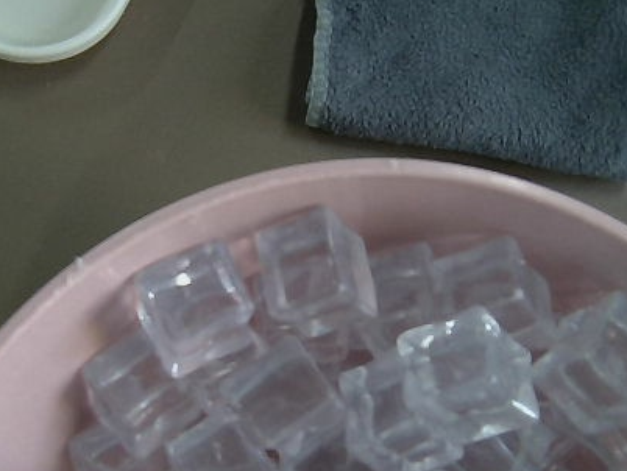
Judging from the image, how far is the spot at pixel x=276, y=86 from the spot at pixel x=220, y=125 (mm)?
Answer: ~25 millimeters.
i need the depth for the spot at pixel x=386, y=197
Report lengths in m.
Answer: ~0.162 meters.
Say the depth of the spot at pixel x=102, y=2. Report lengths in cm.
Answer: ~25.6 centimeters.
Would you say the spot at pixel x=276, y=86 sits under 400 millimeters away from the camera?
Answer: Yes.
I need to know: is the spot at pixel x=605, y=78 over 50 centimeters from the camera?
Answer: No.
